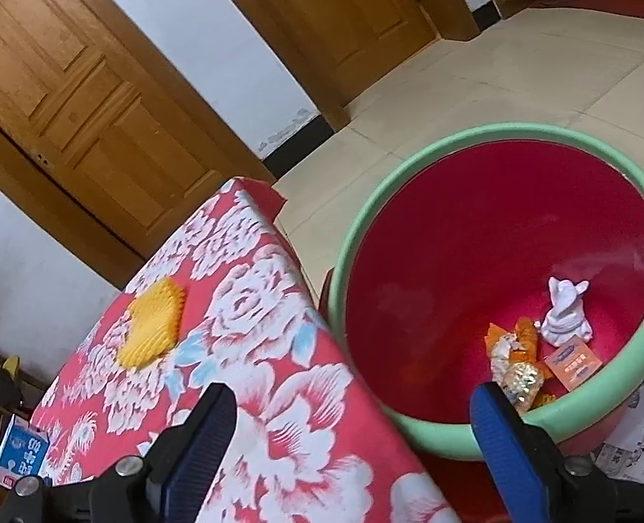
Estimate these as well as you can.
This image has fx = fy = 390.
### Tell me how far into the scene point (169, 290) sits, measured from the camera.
0.36 meters

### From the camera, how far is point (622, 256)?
0.25 meters

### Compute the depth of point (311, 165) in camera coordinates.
1.73 meters

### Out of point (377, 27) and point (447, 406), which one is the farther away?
Point (377, 27)

